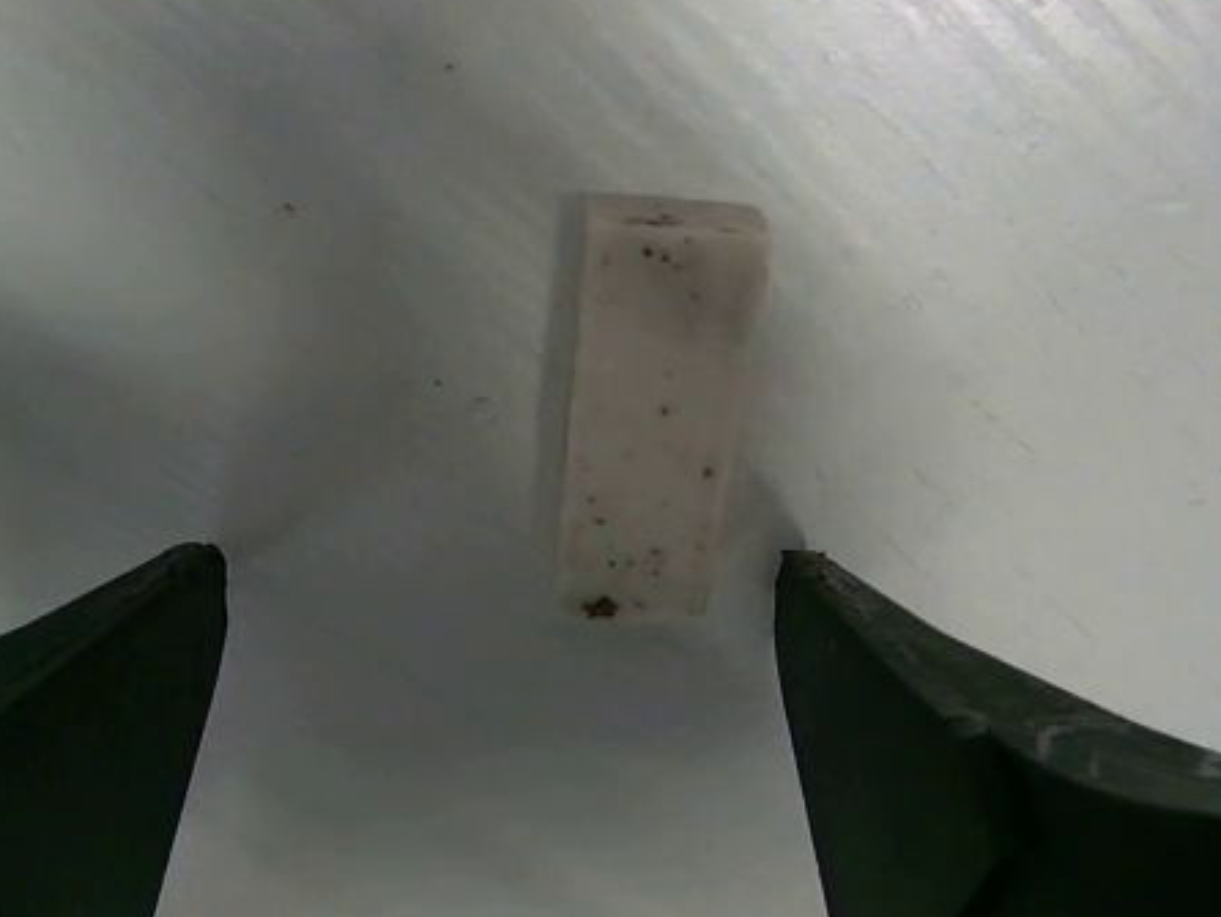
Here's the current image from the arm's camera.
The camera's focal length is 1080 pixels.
### Looking at the speckled white eraser, how wide is it? Answer in centimetres. Digits only.
2.0

### What's the 3D distance the speckled white eraser seen at (661, 401) to the table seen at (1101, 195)? Answer in centimetres. Digits only.
5.6

### Along whichever side is longest, how long is the speckled white eraser? Answer in centimetres. Digits only.
5.4

